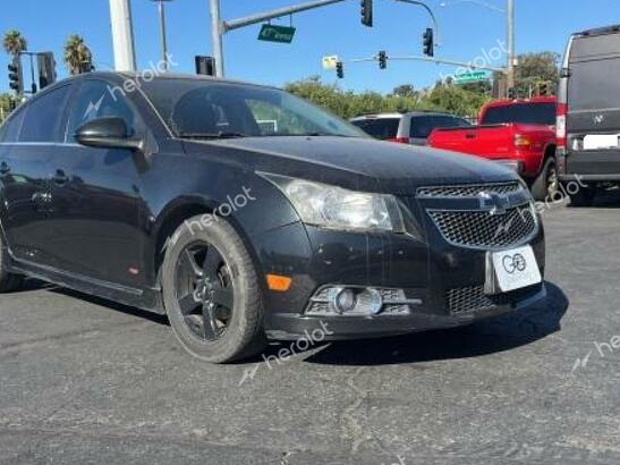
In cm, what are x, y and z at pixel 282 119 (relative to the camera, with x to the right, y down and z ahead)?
(-17, -70, 478)

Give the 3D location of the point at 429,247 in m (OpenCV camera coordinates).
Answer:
(0.53, 0.07, 3.45)

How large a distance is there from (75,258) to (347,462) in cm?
260

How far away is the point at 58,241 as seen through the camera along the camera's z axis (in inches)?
190

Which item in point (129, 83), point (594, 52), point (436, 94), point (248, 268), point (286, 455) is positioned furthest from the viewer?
point (436, 94)

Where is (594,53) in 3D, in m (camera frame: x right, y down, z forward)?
(3.74, -2.35, 10.30)

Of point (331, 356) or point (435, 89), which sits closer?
point (331, 356)

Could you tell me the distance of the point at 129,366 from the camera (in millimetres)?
3897

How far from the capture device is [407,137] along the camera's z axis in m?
14.8

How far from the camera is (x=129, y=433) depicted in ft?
9.98

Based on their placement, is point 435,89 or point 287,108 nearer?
point 287,108

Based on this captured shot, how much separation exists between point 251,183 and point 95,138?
1.11m

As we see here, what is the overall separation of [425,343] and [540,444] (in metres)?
1.31

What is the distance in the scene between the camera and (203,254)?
3.87 m

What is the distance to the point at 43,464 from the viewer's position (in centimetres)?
279

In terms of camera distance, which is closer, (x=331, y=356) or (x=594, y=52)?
(x=331, y=356)

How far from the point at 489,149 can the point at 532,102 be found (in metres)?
2.33

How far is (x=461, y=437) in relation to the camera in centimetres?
292

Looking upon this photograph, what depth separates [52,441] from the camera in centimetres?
300

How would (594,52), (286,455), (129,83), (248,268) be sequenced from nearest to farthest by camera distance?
(286,455)
(248,268)
(129,83)
(594,52)

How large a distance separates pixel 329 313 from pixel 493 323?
1.46 metres

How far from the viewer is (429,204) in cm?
353

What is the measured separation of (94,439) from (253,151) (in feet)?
5.05
